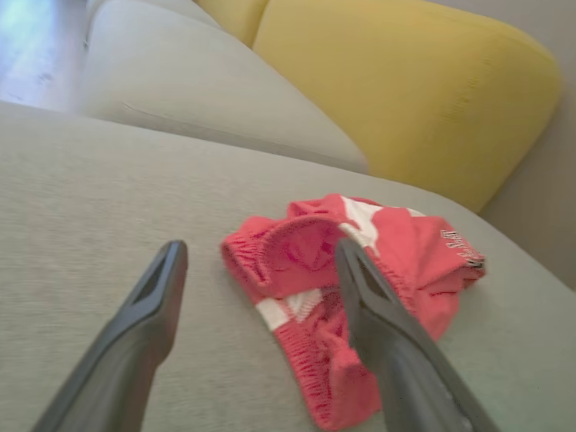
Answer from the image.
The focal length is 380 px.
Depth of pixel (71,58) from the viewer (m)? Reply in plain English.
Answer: That's 1.616 meters.
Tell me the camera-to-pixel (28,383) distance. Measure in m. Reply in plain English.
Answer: Roughly 0.148 meters from the viewpoint.
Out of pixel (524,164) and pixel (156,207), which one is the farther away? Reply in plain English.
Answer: Pixel (524,164) is farther.
